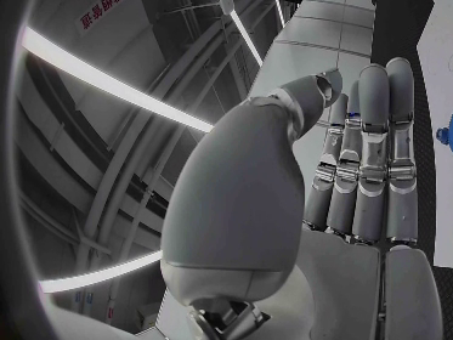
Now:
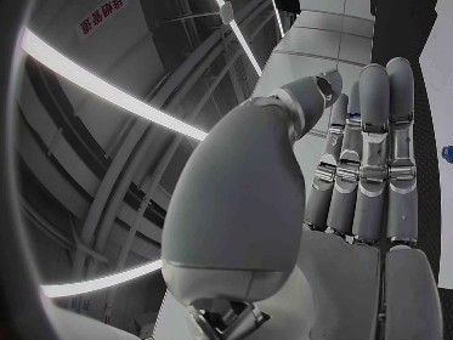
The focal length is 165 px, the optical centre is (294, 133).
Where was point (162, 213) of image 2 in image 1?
[164, 203]
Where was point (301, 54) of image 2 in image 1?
[303, 44]
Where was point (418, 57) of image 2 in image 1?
[416, 45]
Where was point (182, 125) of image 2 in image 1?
[184, 116]
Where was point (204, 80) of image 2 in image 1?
[205, 71]
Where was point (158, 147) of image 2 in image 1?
[160, 138]
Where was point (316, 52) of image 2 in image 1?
[317, 42]
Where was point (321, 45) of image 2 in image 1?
[322, 35]
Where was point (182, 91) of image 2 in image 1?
[183, 82]
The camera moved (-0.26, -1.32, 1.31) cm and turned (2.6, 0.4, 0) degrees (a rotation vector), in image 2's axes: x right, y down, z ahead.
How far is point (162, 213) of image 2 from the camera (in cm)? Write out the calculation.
In image 1: (164, 203)
Lens distortion: too large to triangulate
Depth by eye ≈ 188.0 cm
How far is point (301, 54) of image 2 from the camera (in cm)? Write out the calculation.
In image 1: (303, 44)
Lens distortion: too large to triangulate
Depth by eye ≈ 197.4 cm
